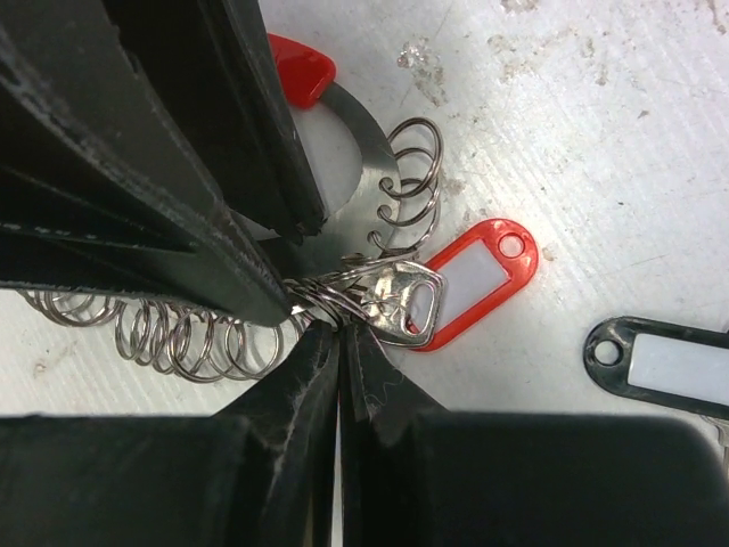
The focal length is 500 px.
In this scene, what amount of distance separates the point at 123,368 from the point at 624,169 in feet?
0.56

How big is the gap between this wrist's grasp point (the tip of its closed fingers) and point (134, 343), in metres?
0.07

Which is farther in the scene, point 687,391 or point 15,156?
point 687,391

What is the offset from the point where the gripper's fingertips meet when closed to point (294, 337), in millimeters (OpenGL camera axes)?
(-14, -2, -7)

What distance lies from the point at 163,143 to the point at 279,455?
5.2cm

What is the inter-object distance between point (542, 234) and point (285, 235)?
0.07 m

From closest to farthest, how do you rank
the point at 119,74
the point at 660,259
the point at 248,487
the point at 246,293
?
the point at 248,487 < the point at 119,74 < the point at 246,293 < the point at 660,259

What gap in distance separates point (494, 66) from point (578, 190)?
0.04 m

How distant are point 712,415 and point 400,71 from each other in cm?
12.7

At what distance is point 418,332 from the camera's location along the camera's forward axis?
147mm

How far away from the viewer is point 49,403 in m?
0.17

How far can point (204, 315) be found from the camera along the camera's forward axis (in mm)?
160

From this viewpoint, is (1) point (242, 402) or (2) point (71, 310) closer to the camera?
(1) point (242, 402)

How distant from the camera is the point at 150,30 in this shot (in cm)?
9.5

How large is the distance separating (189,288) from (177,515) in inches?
3.48

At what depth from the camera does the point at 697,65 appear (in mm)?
134

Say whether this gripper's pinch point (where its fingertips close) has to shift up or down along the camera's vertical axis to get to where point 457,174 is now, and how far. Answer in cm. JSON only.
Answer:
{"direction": "up", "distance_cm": 4.7}

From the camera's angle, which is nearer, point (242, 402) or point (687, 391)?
point (242, 402)

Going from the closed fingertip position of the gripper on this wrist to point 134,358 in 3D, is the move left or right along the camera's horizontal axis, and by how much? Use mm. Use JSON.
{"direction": "left", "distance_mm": 71}

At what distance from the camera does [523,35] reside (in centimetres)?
14.2

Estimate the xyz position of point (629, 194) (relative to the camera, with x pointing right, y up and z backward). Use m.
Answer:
(0.073, 0.022, -0.137)

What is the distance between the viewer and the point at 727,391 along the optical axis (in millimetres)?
129

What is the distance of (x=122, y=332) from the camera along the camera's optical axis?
167mm

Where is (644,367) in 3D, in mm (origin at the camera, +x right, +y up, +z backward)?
(75, -25, -134)

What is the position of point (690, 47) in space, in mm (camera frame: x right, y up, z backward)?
(87, 61, -134)

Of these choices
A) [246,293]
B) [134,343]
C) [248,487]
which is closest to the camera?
[248,487]

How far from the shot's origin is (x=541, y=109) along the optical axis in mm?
141
